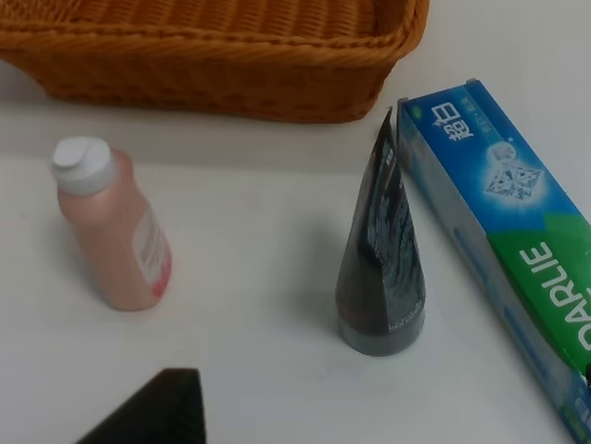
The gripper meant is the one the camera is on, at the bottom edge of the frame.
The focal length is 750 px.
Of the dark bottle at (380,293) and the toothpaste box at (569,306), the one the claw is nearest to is the dark bottle.
